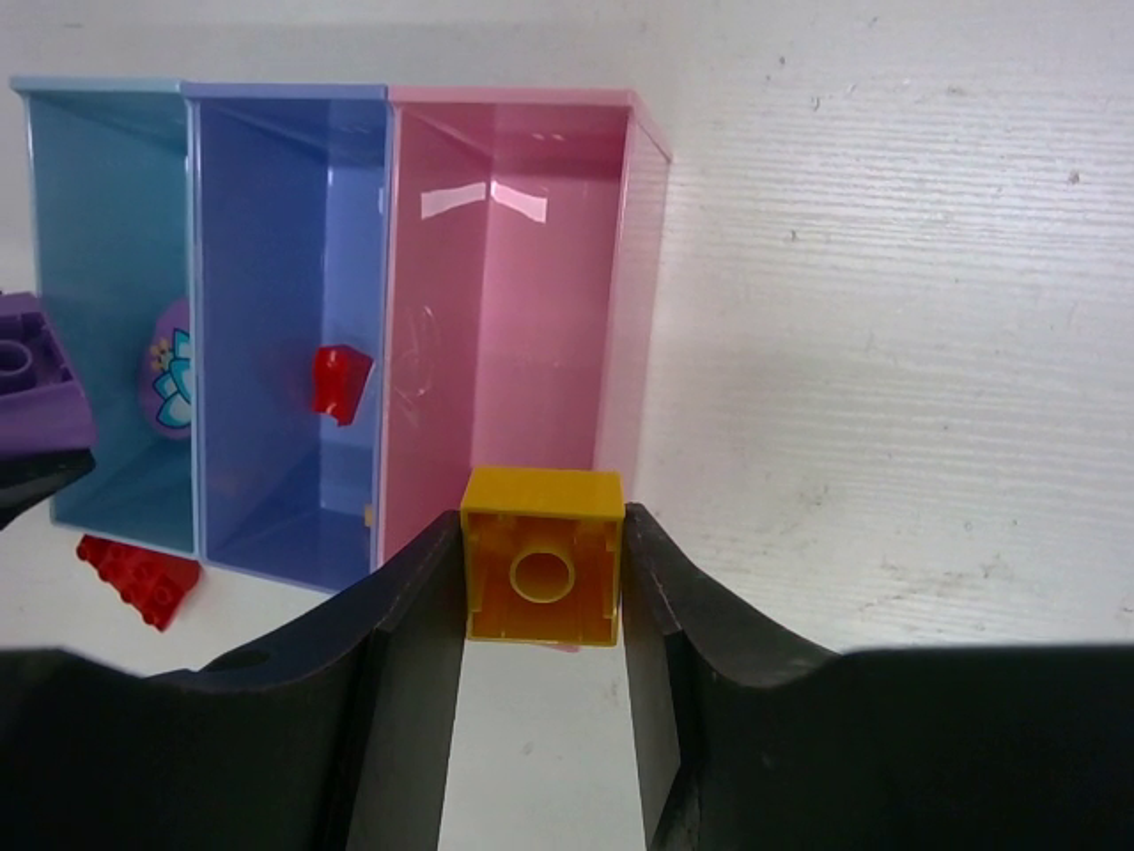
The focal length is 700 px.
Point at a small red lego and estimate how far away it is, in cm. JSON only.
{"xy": [341, 371], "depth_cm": 28.8}
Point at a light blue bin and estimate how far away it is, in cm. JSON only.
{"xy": [108, 137], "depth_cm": 27.4}
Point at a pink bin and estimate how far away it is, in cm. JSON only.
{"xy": [528, 190], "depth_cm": 26.9}
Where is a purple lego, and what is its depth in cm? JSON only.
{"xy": [45, 412], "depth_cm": 23.1}
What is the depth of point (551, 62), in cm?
25.9
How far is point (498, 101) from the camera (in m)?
0.194
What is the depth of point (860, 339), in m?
0.247
